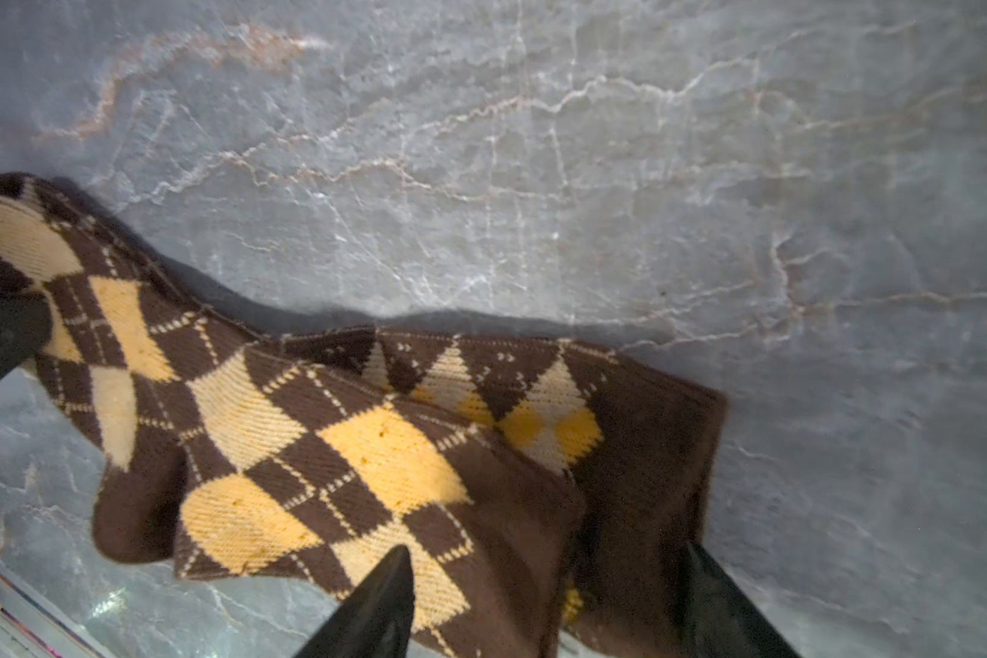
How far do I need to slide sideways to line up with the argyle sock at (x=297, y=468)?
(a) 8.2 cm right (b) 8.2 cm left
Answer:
b
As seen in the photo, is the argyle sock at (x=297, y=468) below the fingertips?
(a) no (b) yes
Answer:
a
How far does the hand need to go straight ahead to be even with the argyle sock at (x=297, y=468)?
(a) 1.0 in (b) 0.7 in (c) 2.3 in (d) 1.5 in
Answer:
d
